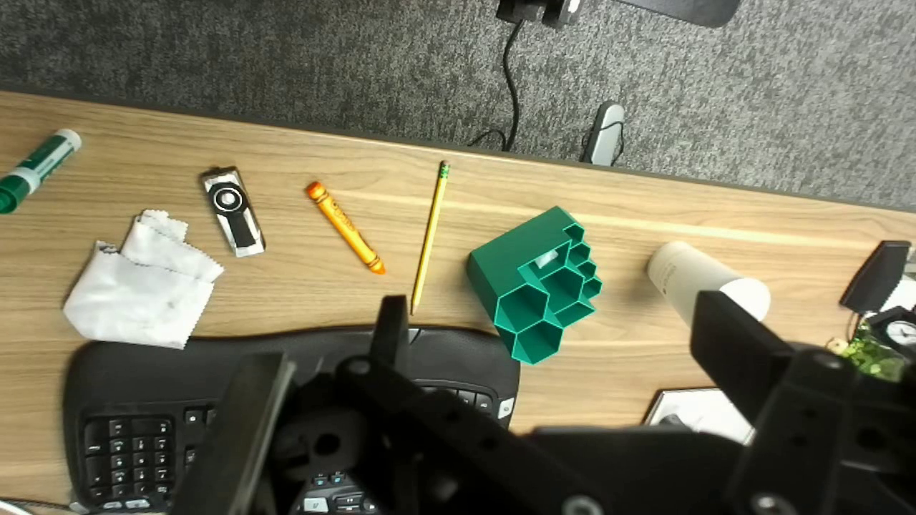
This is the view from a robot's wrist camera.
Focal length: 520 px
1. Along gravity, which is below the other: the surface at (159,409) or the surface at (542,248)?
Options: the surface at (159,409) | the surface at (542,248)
the surface at (159,409)
